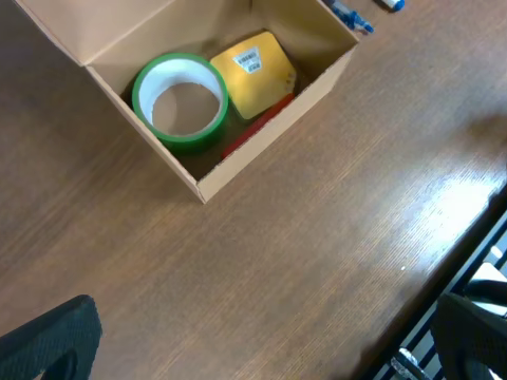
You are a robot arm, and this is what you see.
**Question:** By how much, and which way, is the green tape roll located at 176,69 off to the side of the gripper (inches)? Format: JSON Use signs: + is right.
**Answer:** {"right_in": -3.7}

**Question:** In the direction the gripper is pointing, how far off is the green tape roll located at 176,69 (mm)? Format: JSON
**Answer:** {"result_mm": 293}

